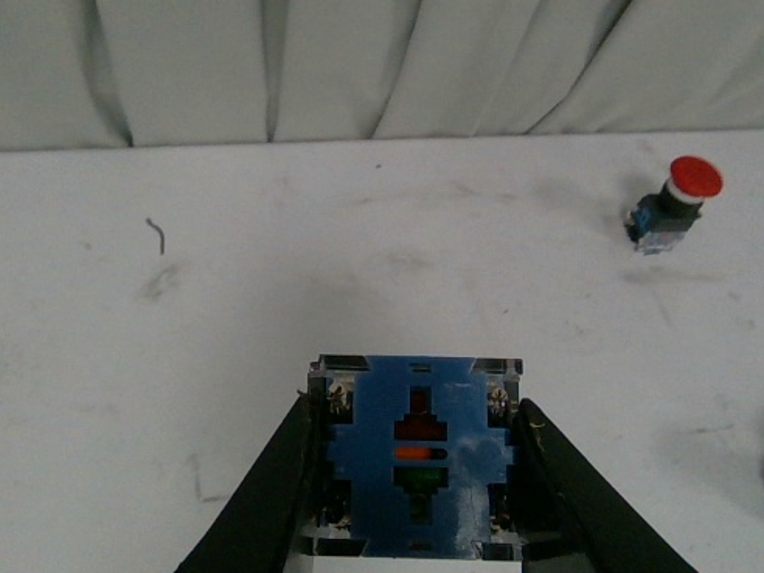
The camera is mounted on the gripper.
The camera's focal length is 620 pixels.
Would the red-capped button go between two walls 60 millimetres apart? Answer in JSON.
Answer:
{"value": true}
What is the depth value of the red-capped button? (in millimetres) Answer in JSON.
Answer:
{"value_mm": 436}
